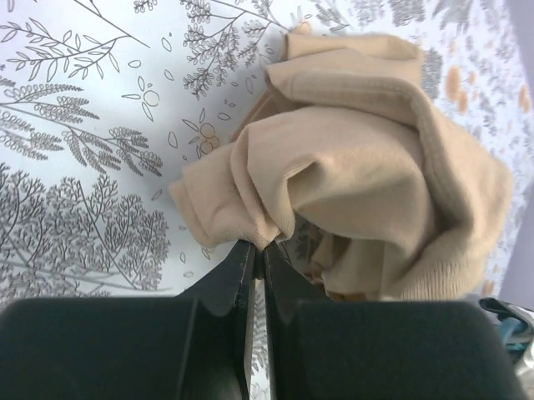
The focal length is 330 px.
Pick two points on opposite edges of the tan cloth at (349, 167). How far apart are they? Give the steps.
True size ~ 19.1 cm
Endpoints: (313, 265), (398, 39)
Size in pixels = sqrt((398 - 313)**2 + (265 - 39)**2) = 241 px
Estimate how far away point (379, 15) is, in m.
0.28
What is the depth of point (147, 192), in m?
0.18
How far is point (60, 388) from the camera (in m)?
0.03
